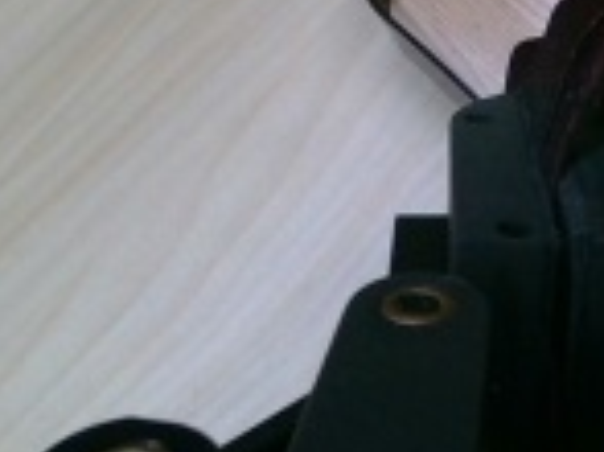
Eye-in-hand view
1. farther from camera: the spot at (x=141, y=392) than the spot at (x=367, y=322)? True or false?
true
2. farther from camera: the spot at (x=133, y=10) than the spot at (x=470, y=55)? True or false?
true
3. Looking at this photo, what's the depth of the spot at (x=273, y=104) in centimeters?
29.7 cm
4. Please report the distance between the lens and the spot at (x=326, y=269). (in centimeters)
27.5 cm
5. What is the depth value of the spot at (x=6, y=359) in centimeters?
30.8 cm
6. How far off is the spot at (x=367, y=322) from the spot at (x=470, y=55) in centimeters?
20.4 cm
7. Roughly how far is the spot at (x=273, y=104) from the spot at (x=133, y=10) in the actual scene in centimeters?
7.0 cm
